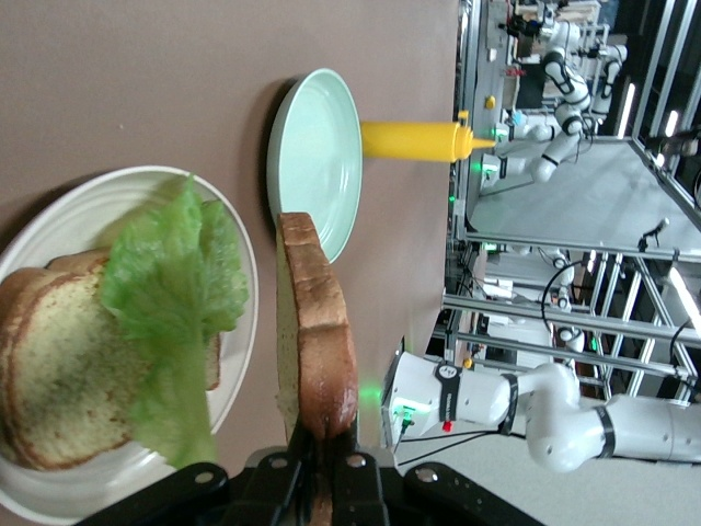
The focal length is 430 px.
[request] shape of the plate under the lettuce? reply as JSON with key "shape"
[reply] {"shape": "round"}
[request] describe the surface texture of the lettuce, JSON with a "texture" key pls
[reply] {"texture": "ruffled and wrinkled"}
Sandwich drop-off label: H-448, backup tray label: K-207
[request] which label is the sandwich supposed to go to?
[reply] H-448
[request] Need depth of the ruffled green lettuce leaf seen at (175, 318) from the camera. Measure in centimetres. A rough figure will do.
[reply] 23 centimeters
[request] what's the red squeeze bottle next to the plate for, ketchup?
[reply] The bottle is yellow, not red; contents aren't visible.
